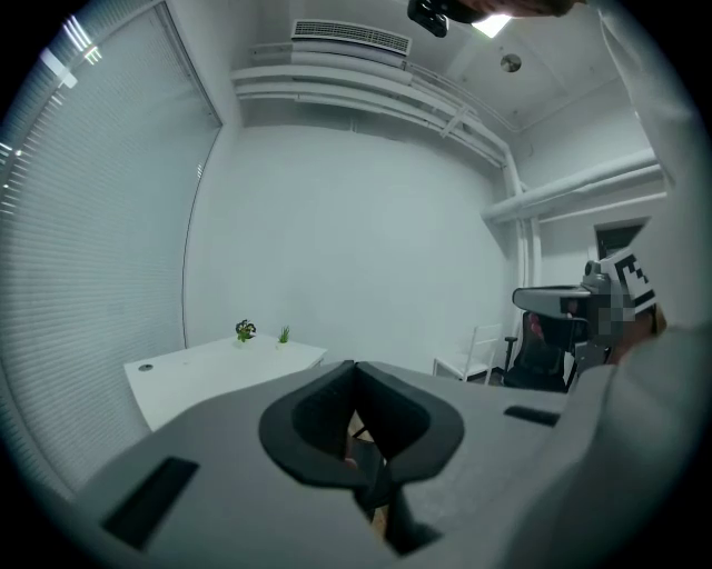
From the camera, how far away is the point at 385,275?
1.427 m

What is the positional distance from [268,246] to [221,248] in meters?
0.408

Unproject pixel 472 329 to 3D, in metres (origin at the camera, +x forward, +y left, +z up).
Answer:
(1.626, -1.337, -0.541)

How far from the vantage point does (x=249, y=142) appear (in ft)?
3.873

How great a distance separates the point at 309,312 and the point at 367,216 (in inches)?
37.54

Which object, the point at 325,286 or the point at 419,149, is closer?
the point at 325,286

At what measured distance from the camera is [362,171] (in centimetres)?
139.4

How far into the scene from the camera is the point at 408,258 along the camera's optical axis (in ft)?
4.828

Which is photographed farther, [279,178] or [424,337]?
[424,337]

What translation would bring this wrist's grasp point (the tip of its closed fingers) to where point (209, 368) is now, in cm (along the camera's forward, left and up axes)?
(41.4, 61.0, -31.0)

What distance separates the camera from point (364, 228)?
4.570 feet

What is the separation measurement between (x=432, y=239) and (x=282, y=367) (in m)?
1.596

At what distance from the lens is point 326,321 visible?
1323 mm

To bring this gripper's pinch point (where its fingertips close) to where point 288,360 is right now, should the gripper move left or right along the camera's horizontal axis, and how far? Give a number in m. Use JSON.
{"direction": "left", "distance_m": 0.315}

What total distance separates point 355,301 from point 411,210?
3.308 ft

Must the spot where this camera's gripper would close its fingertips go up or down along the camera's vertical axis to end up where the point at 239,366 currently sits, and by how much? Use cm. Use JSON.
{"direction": "down", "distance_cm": 31.3}

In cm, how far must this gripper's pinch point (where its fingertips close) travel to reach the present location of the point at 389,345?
145.5

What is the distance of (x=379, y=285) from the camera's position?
1.416m

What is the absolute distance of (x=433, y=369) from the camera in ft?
4.995

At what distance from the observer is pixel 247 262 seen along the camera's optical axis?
3.930ft

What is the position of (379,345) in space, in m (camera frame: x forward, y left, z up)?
(1.414, -0.229, -0.560)

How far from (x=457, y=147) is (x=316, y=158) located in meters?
1.867

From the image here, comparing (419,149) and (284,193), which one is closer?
(284,193)

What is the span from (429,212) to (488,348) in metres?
1.405

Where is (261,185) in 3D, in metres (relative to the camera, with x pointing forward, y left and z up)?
(1.216, 0.788, 0.834)
